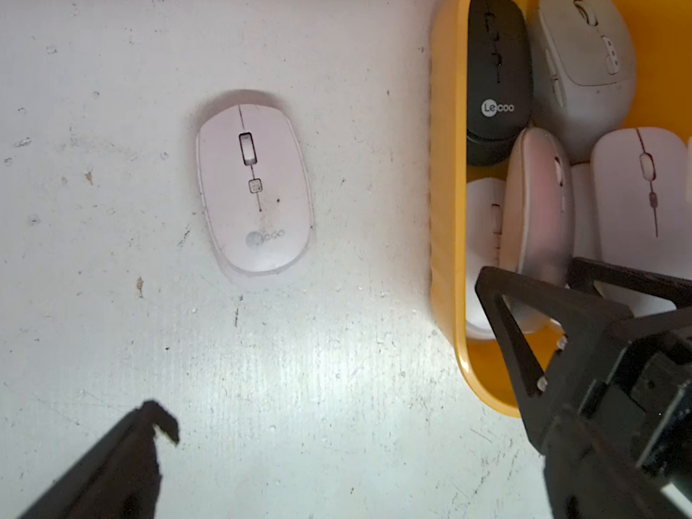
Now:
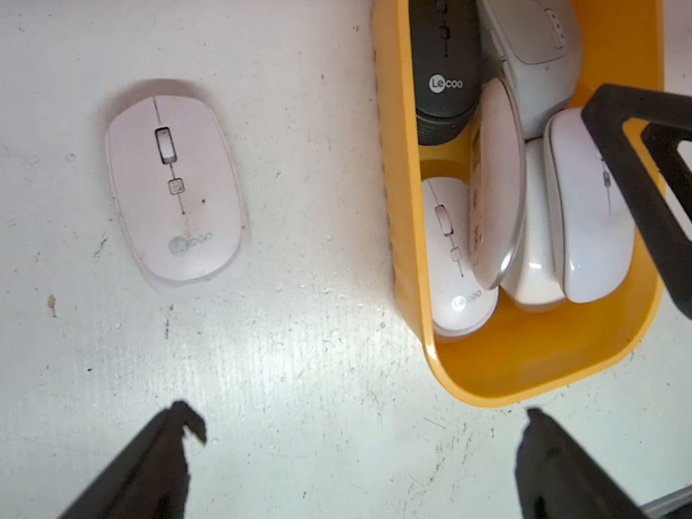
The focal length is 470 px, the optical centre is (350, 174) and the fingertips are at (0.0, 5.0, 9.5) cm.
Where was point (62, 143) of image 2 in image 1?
[158, 142]
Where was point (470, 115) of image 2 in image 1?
[516, 141]
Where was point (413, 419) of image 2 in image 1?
[460, 429]
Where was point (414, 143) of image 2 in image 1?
[463, 161]
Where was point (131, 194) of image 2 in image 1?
[216, 190]
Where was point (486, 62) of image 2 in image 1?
[535, 91]
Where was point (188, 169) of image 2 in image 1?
[266, 171]
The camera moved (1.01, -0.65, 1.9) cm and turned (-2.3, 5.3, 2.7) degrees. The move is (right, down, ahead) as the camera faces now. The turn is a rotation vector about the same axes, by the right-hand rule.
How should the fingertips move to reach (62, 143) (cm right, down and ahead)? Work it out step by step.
Match in image 1: (158, 142)
Lens distortion: small
Without the rotation = (158, 142) rotated by (2.3, -5.3, -2.7) degrees = (103, 132)
Parallax in x = 103 - 62 = 41 px
Pixels from centre = 103 - 350 = -247 px
Depth = (focal length * move right - pixels from centre * move ahead) / parallax = (470 * 1.01 - (-247) * 1.9) / 41 = (474.7 - (-469.3)) / 41 = 944 / 41 = 23.0 cm
Right of the camera = (x - centre x) * depth / focal length = (62 - 350) * 23.0 / 470 = -14.1 cm
Down from the camera = (y - centre y) * depth / focal length = (143 - 174) * 23.0 / 470 = -1.5 cm
From the fingertips = (right, down, depth) - fingertips = (-14.1, -1.5, 23.0) - (0.0, 5.0, 9.5) = (-14.1, -6.5, 13.5) cm
Would the fingertips close on that exact spot? no
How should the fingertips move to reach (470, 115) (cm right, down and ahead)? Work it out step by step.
Match in image 1: (516, 141)
Lens distortion: small
Without the rotation = (516, 141) rotated by (2.3, -5.3, -2.7) degrees = (467, 117)
Parallax in x = 467 - 470 = -3 px, too small to triangulate
Depth by eye: about 27.6 cm
Right of the camera: about 7.1 cm
Down from the camera: about -3.3 cm
From the fingertips = (right, down, depth) - fingertips = (7.1, -3.3, 27.6) - (0.0, 5.0, 9.5) = (7.1, -8.3, 18.1) cm
Would the fingertips close on that exact spot? no
